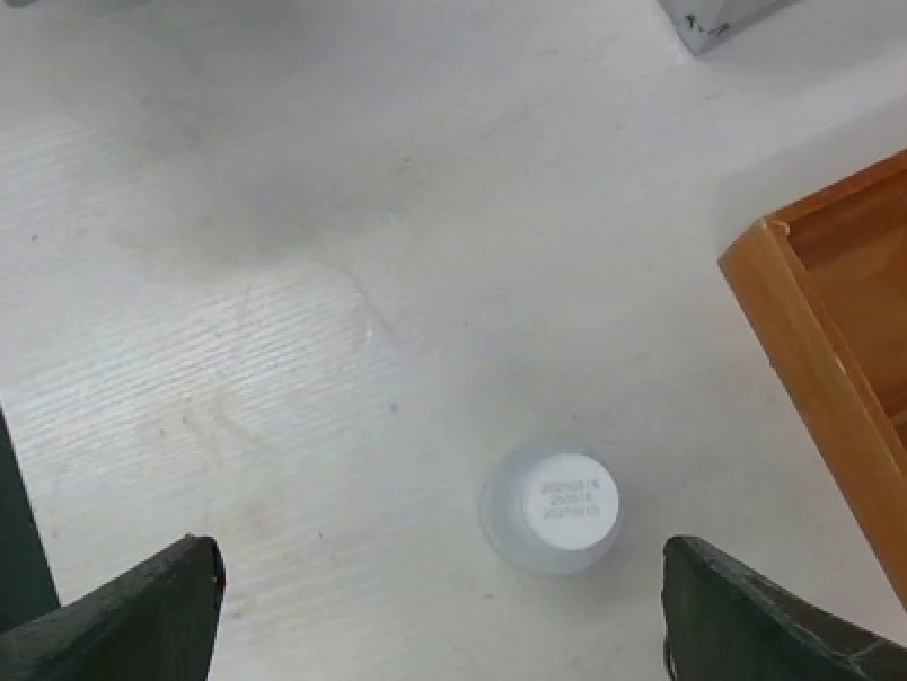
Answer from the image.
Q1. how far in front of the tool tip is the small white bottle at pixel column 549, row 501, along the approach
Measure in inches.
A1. 2.7 in.

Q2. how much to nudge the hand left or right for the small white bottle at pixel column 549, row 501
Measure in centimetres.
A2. Looks like 3.1 cm to the right.

